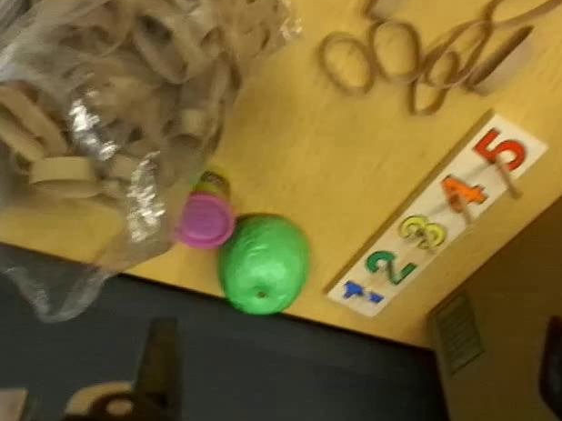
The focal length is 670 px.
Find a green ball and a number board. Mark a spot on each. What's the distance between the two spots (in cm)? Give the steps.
Green ball: pixel (263, 265), depth ≈ 52.1 cm
Number board: pixel (439, 216), depth ≈ 54.0 cm
Difference across the image ≈ 14.9 cm
Depth difference = 54.0 − 52.1 = 1.9 cm
Distance = √(difference across the image² + depth difference²) = √(14.9² + 1.9²) = 15.0 cm
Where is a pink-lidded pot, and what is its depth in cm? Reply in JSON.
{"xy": [205, 220], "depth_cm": 51.1}
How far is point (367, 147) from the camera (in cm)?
51.9
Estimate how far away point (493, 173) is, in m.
0.510
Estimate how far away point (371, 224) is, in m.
0.563
